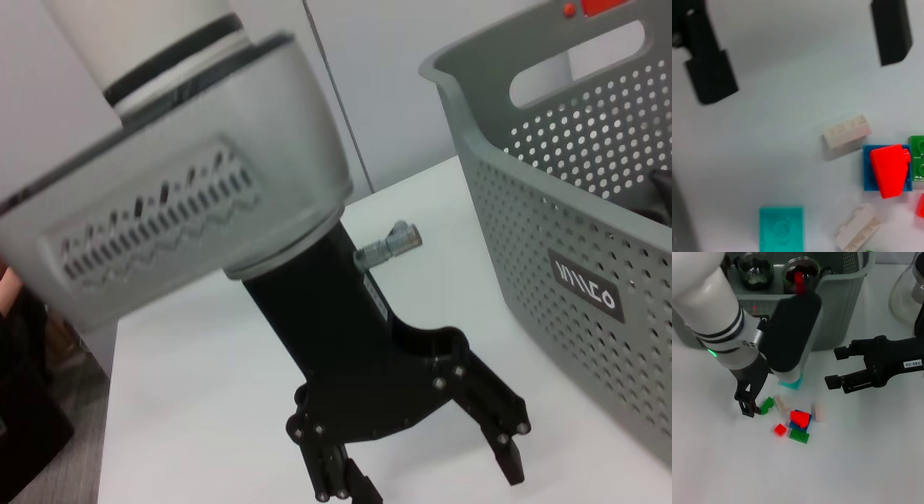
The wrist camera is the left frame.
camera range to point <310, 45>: 70.2 cm
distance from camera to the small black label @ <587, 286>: 30.6 cm
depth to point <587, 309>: 31.7 cm
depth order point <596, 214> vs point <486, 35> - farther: point <486, 35>
